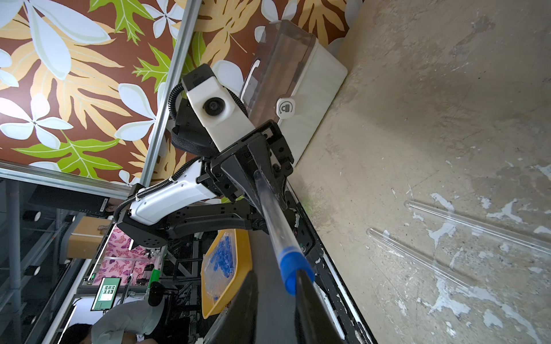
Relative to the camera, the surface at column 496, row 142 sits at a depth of 25.2 cm.
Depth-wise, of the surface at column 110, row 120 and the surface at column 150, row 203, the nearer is the surface at column 150, row 203.
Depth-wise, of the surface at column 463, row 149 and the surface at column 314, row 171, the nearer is the surface at column 463, row 149.
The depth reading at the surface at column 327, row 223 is 46.4 cm.
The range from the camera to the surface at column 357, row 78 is 49.6 cm.
